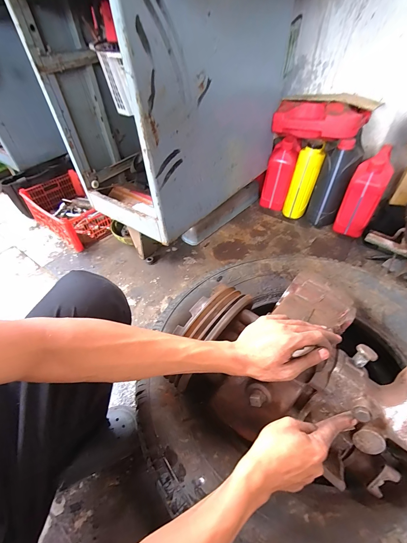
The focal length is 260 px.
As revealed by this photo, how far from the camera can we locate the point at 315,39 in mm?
969

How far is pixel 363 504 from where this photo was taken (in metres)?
0.35

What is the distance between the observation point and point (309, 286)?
521 millimetres

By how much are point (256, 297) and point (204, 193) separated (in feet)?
1.25

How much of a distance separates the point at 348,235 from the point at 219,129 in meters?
0.64

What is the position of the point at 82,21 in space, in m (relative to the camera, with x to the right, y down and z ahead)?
(-0.336, -0.674, 0.776)

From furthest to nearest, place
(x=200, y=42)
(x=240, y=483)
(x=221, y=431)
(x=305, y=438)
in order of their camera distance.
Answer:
1. (x=200, y=42)
2. (x=221, y=431)
3. (x=305, y=438)
4. (x=240, y=483)

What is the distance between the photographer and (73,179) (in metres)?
1.28

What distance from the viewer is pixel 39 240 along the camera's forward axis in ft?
3.66

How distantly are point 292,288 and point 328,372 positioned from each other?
20.1 centimetres

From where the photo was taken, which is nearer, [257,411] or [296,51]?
[257,411]

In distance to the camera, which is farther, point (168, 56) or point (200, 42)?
point (200, 42)

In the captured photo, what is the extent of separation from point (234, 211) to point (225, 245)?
205mm

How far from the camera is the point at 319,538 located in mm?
314

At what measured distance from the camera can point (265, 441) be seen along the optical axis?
0.976 ft

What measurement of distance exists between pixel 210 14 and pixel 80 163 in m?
0.54

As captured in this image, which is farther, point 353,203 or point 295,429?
point 353,203

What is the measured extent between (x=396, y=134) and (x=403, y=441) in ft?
3.36

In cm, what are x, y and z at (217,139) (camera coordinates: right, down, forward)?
(3.8, -37.2, 79.1)

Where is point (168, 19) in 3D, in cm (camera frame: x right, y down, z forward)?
(-6.9, -47.9, 55.0)

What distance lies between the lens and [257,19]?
75.0 cm

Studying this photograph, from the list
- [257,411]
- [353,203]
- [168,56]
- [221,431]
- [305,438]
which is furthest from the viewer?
[353,203]

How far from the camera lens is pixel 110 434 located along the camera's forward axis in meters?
0.51
